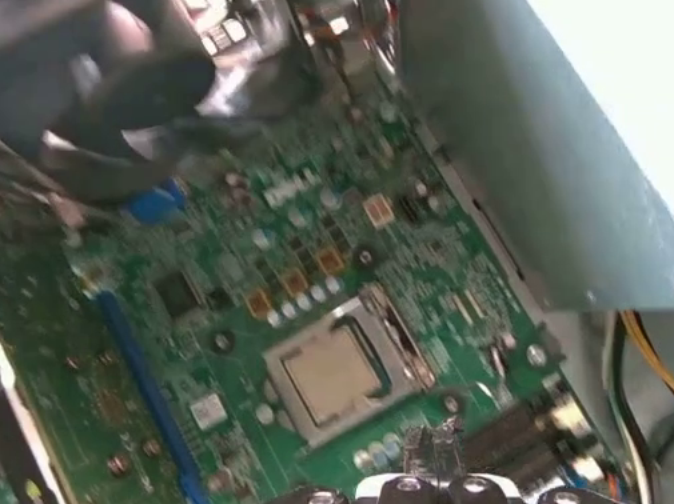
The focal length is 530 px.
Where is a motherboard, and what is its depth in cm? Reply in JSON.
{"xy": [244, 348], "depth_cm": 23.8}
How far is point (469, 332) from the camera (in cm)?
23.7
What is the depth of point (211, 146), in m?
0.199
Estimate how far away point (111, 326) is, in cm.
22.9
